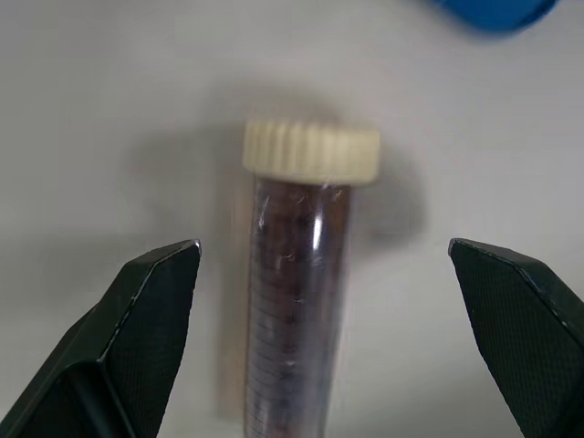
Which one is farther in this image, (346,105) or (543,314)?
(346,105)

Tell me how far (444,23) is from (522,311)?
8.0 centimetres

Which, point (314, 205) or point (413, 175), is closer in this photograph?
point (314, 205)

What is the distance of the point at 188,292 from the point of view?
0.293 feet

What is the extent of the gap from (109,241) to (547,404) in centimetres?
12.2

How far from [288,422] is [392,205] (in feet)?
0.247

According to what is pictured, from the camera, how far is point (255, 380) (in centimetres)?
10.9

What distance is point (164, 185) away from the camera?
0.114m

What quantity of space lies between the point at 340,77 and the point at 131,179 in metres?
0.071

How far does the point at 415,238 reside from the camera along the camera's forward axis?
0.389 ft

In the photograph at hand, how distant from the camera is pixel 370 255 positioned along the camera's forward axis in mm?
120

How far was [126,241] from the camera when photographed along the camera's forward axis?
4.67 inches

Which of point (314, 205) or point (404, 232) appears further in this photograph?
point (404, 232)

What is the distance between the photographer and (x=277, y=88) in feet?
0.347

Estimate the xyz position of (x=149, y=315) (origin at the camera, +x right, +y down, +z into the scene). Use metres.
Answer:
(-0.027, 0.018, 0.069)

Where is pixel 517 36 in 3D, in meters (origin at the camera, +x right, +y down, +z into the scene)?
(0.064, -0.053, 0.102)

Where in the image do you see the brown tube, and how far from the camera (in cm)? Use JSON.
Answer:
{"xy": [299, 301], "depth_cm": 9.8}

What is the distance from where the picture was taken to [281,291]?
3.85 inches
